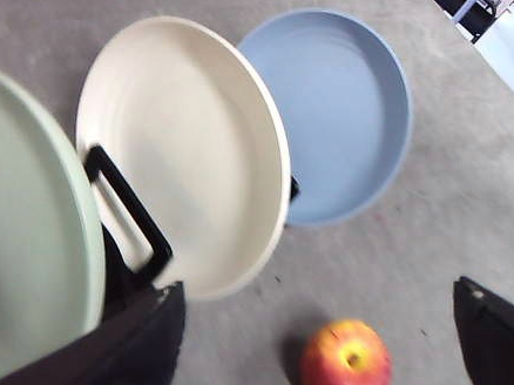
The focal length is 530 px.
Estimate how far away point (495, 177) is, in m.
0.775
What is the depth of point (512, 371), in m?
0.102
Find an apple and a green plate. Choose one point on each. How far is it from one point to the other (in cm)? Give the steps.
Apple: at (344, 366), depth ~ 42.1 cm
Green plate: at (2, 225), depth ~ 33.0 cm
Offset in the image plane ~ 24.4 cm
Depth offset = 42.1 - 33.0 = 9.1 cm
Total distance = sqrt(offset in the image plane**2 + depth offset**2) = sqrt(24.4**2 + 9.1**2) = 26.0 cm
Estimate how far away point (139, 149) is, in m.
0.434
